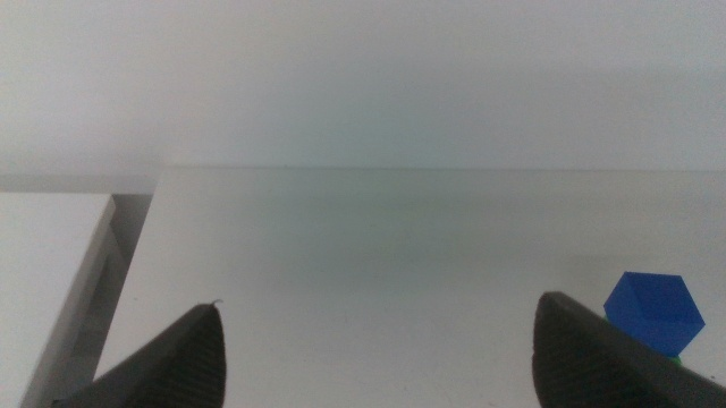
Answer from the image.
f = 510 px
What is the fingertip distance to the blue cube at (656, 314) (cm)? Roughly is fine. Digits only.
38

